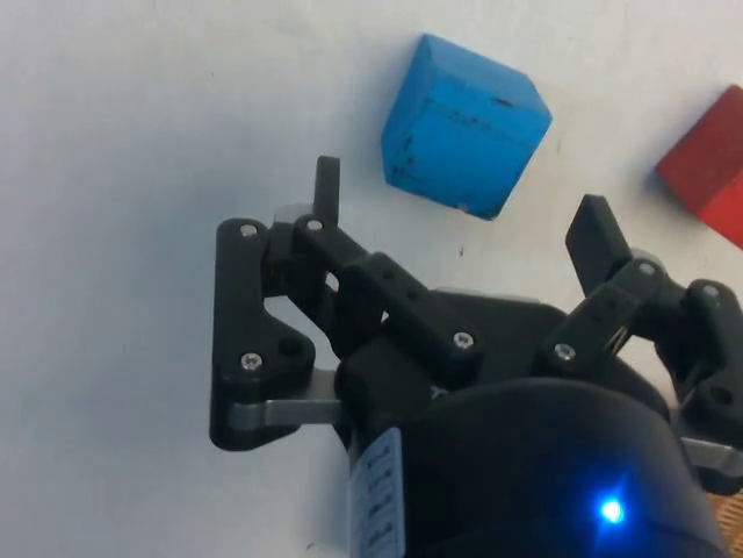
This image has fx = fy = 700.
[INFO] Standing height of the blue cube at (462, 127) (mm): 51
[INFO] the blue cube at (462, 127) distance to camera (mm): 263
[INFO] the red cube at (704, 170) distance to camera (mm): 296
